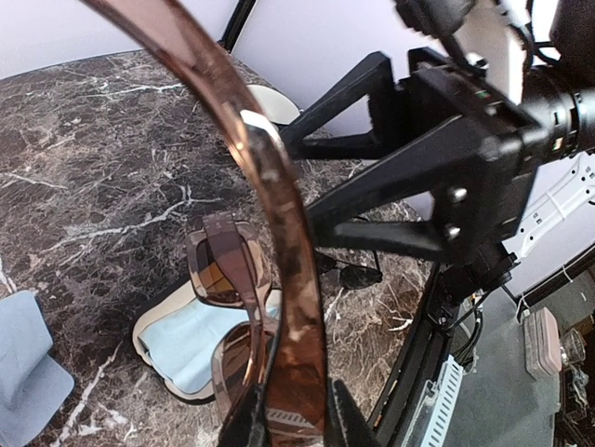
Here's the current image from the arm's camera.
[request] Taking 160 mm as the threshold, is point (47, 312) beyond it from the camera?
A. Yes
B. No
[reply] A
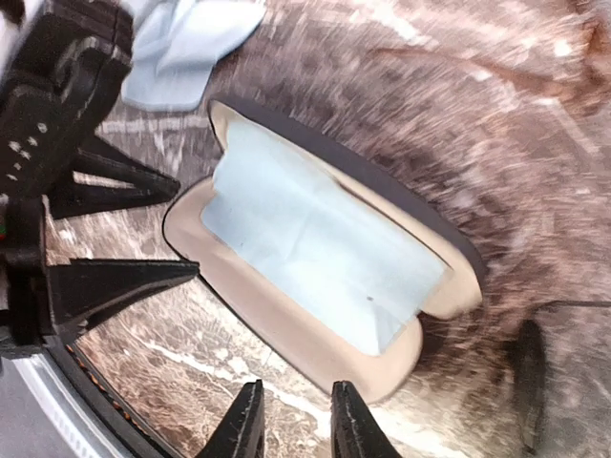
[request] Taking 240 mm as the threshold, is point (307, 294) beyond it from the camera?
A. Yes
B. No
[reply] B
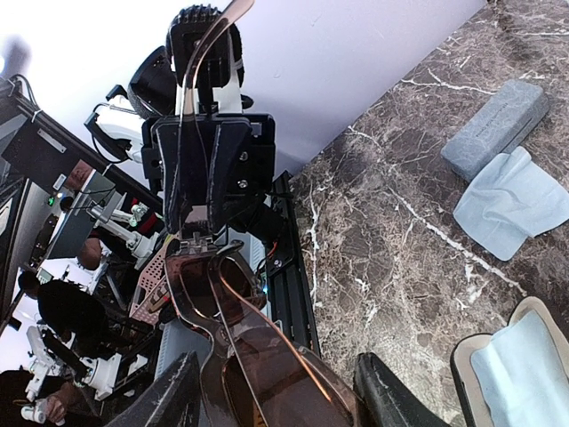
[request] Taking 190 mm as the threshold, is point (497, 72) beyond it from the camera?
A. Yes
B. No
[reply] A
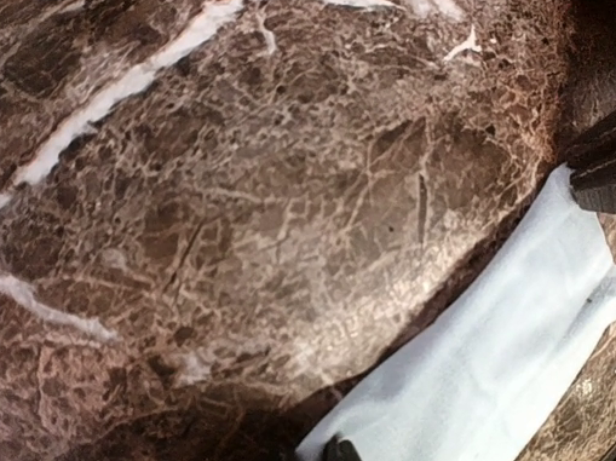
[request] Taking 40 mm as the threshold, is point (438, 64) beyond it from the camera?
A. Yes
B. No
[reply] A
